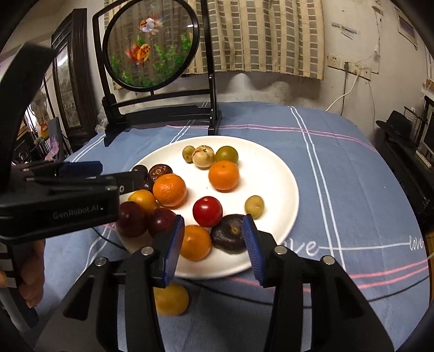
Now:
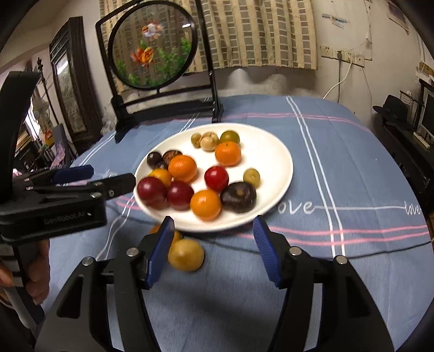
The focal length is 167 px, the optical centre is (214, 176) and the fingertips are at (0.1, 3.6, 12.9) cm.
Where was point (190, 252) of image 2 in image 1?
[173, 299]
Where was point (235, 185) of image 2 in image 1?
[230, 219]
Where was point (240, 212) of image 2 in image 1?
[234, 253]
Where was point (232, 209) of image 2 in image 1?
[224, 249]
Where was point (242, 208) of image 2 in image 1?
[237, 249]
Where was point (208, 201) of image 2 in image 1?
[196, 239]
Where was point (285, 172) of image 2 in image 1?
[289, 201]
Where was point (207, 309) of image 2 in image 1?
out of view
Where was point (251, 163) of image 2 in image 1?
[251, 189]
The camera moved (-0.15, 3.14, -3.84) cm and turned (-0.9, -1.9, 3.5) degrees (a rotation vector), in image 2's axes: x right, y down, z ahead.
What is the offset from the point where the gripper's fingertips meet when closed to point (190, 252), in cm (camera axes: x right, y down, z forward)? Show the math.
In image 1: (173, 299)
Lens distortion: too large to triangulate
Depth by eye ~ 15.4 cm
Right of the camera ~ -2.4 cm
Down from the camera ~ 7.5 cm
From the fingertips = (right, down, depth) - fingertips = (-2.4, 7.5, 15.4) - (0.1, 3.6, 12.9) = (-2.5, 3.9, 2.5) cm
Between the fingers? no
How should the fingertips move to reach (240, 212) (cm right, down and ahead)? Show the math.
In image 1: (234, 253)
Lens distortion: too large to triangulate
Depth by eye ~ 19.8 cm
Right of the camera = (x - centre x) * depth / focal length = (240 - 214) * 19.8 / 167 = 3.1 cm
Down from the camera = (y - centre y) * depth / focal length = (212 - 176) * 19.8 / 167 = 4.3 cm
From the fingertips = (right, down, depth) - fingertips = (3.1, 4.3, 19.8) - (0.1, 3.6, 12.9) = (3.0, 0.7, 6.9) cm
Between the fingers? no
